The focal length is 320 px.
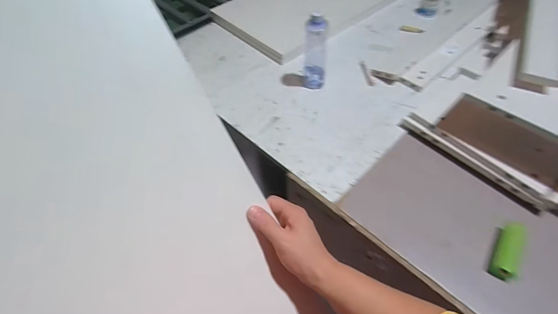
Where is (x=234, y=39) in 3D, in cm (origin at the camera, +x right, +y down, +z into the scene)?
(-15.2, -40.0, 107.5)

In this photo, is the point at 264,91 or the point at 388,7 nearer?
the point at 264,91

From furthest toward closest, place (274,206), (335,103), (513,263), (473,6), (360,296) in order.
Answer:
1. (473,6)
2. (335,103)
3. (513,263)
4. (274,206)
5. (360,296)

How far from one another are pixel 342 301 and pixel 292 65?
2.506 feet

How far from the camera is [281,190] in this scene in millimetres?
830

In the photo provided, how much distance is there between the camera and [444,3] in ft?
3.76

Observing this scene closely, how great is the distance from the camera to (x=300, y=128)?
2.648ft

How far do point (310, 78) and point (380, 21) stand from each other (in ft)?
1.41

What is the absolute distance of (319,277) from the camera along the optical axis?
0.36 meters

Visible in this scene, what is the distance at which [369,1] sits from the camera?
1.18 m

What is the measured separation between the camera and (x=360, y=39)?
1041 mm

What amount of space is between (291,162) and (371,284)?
40.8 cm

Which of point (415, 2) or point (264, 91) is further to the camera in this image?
point (415, 2)

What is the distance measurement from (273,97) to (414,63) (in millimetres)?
419

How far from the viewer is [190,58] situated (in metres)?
0.98

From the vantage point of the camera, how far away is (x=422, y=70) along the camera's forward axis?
2.979 feet

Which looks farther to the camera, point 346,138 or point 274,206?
point 346,138

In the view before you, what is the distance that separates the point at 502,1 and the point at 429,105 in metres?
0.63

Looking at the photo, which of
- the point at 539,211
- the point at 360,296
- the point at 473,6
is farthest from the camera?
the point at 473,6

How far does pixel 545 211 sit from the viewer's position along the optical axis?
2.073 feet

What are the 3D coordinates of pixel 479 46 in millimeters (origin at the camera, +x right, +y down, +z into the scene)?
(596, -328, 937)

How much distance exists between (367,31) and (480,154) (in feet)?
1.92

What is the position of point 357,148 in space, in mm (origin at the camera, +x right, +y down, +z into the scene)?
(192, -20, 766)
